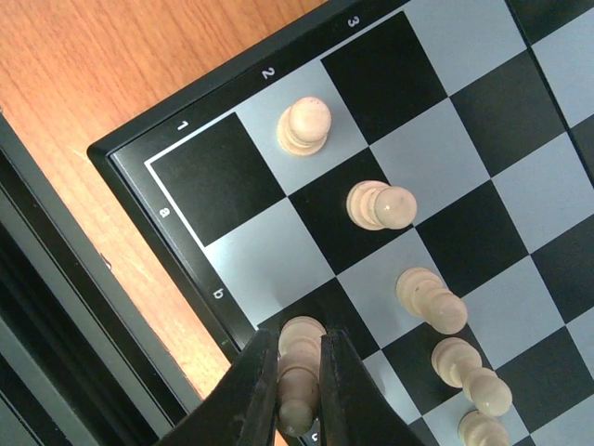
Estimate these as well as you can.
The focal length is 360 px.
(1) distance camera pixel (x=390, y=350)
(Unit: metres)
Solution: about 0.128 m
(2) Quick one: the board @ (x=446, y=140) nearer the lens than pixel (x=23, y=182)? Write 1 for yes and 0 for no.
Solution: 1
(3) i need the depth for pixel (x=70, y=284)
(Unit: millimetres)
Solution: about 155 mm
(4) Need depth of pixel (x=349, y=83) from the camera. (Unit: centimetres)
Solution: about 11.7 cm
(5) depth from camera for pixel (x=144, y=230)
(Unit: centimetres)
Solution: about 11.7 cm
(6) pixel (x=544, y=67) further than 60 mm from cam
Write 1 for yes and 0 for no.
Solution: 1
